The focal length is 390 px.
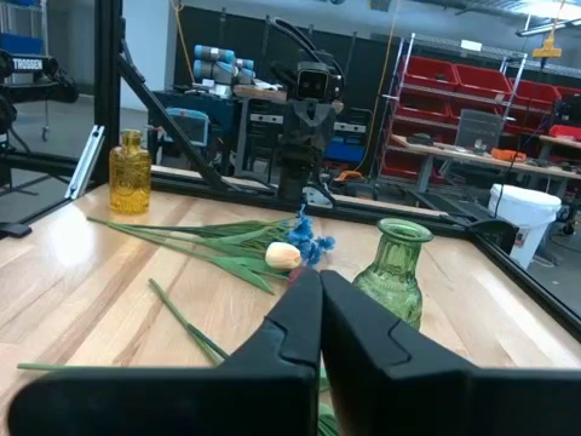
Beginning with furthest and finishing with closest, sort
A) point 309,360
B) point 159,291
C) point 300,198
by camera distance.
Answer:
point 300,198 > point 159,291 > point 309,360

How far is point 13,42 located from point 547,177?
4927mm

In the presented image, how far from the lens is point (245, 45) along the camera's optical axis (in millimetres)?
4508

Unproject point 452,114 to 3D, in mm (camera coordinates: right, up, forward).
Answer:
(1676, 1075, 4089)

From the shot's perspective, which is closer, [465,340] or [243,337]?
[243,337]

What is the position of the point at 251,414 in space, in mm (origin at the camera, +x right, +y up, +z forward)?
(-4, -18, 35)

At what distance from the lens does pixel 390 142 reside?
13.009 feet

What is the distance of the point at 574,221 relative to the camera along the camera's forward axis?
3.83m

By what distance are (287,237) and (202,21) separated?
4739mm

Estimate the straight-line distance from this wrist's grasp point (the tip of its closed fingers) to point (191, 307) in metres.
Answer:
0.33

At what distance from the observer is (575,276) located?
3042mm

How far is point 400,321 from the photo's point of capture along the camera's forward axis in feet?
0.25

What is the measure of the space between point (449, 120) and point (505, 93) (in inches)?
25.82

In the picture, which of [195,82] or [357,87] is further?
[357,87]

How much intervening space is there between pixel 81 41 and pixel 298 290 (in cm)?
604.4

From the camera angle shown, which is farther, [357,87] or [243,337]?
[357,87]

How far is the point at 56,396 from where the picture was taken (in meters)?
0.03

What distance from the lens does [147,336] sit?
358 millimetres

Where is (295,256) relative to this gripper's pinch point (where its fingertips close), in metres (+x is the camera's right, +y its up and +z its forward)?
(-0.002, -0.028, 0.377)

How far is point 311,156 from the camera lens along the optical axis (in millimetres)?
731

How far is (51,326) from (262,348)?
364 mm

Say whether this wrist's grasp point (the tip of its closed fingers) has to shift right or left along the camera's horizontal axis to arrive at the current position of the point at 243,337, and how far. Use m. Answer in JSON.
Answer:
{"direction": "left", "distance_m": 0.054}

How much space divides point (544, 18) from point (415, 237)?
19.788 ft

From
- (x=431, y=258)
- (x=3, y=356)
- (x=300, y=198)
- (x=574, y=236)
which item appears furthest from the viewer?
(x=574, y=236)

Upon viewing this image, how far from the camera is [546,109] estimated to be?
4262mm

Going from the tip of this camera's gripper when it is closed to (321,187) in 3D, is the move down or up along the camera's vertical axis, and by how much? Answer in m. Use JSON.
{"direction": "up", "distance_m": 0.081}

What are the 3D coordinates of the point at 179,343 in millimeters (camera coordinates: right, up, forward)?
(-102, -115, 356)
